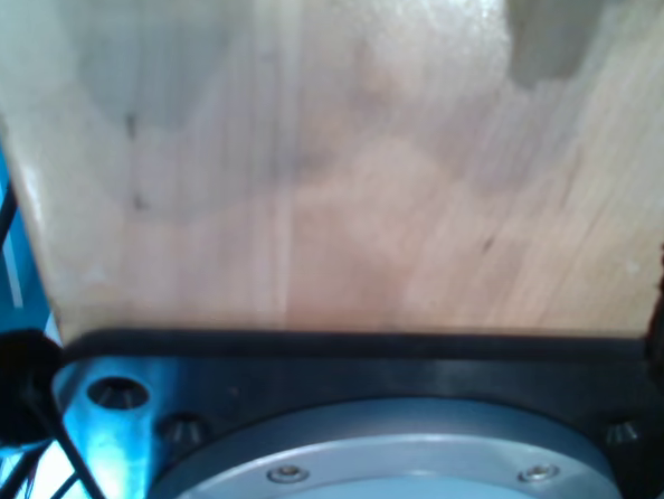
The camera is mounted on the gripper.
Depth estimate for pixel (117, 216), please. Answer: 11 cm from the camera.
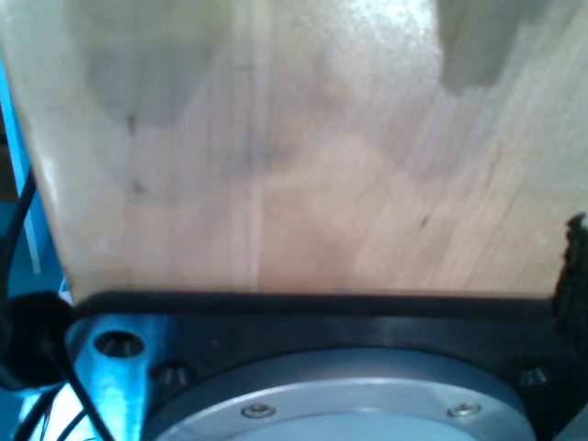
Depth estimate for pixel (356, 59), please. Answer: 9 cm from the camera.
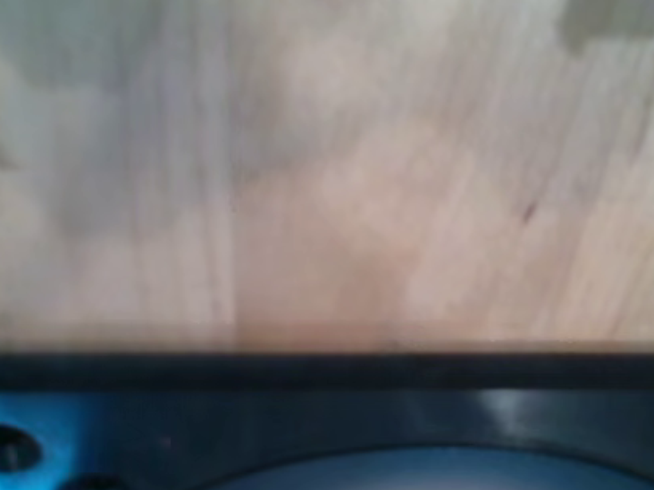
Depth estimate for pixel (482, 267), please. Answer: 12 cm from the camera.
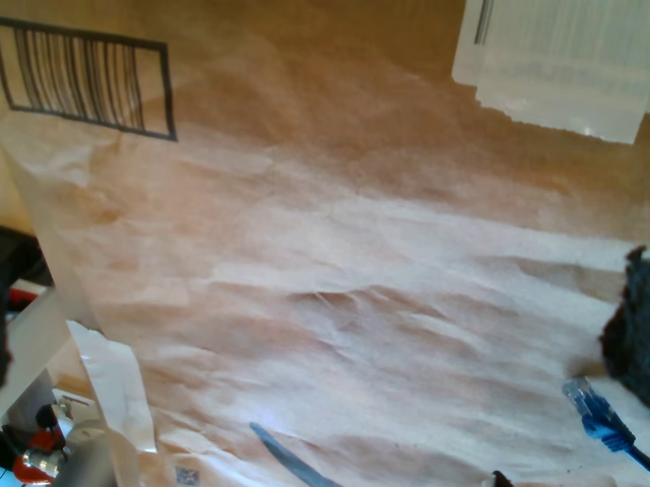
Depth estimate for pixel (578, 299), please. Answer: 25 cm from the camera.
